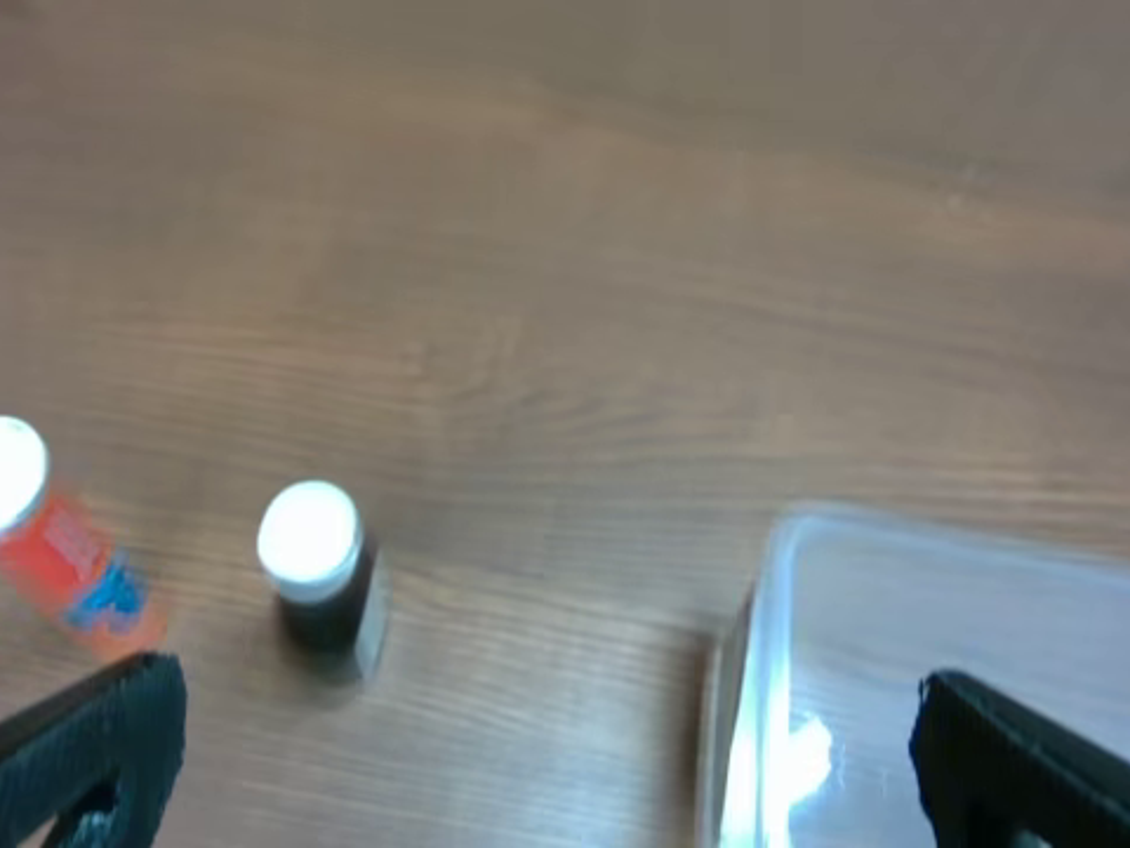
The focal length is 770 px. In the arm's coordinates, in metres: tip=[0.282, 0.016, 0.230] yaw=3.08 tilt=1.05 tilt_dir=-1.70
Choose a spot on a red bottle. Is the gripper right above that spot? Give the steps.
Red bottle: at (15, 531)
Where the gripper would land: below the picture
Gap right in the picture ≈ -0.140 m
Gap up in the picture ≈ 0.072 m
Picture right, in the arm's axes = (cos(yaw), sin(yaw)) = (cos(3.08), sin(3.08)) = (-0.998, 0.062)
Picture up, in the arm's axes = (-sin(yaw), cos(yaw)) = (-0.062, -0.998)
Move = gap right × picture right + gap up × picture up = -0.140 × (-0.998, 0.062) + 0.072 × (-0.062, -0.998) = (0.135, -0.081) m
Target = tip + move = (0.282, 0.016) + (0.135, -0.081) = (0.417, -0.065) m
Length of the move = √(0.135² + (-0.081)²) = 0.157 m
Lined up (within 0.02 m)? 0.157 ≥ 0.02, so no
